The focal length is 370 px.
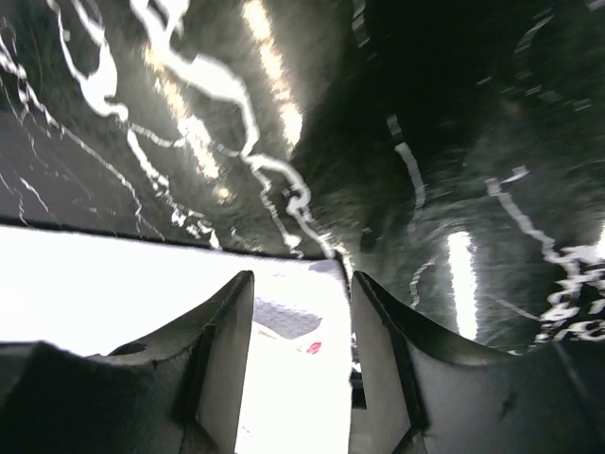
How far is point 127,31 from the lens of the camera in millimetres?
117

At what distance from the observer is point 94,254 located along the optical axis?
0.204 m

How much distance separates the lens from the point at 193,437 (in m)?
0.071

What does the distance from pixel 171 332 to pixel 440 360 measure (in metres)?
0.059

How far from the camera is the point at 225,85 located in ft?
0.397

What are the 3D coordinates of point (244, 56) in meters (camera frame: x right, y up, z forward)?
(-0.019, 0.054, 0.113)

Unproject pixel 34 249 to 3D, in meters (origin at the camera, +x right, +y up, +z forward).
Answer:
(-0.159, -0.011, 0.214)

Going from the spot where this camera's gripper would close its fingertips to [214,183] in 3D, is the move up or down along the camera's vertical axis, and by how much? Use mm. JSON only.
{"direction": "up", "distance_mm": 39}

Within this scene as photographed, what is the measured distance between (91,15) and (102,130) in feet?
0.139

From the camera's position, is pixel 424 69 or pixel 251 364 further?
pixel 251 364

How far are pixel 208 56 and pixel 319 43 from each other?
3.6 cm

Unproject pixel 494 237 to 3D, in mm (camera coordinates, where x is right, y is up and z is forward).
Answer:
(68, -2, 133)

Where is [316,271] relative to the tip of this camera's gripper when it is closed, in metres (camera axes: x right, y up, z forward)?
(0.006, 0.001, 0.019)

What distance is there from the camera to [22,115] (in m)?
0.151

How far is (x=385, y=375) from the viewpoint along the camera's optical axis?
89mm

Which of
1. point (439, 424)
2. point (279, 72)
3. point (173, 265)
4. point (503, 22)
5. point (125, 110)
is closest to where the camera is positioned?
point (439, 424)

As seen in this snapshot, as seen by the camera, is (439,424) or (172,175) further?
(172,175)

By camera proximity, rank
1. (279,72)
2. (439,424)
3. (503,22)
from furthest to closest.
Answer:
(279,72), (503,22), (439,424)

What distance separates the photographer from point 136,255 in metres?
0.195

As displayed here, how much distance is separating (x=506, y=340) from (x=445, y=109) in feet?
0.376

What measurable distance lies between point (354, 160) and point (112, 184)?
10.9cm

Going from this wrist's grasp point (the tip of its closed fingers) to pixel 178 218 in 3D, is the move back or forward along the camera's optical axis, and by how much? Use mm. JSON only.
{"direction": "forward", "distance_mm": 19}

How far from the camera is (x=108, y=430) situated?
4.7 cm

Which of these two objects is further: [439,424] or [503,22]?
[503,22]

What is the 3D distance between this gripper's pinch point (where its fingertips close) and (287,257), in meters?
0.020

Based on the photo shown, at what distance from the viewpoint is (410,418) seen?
0.221ft
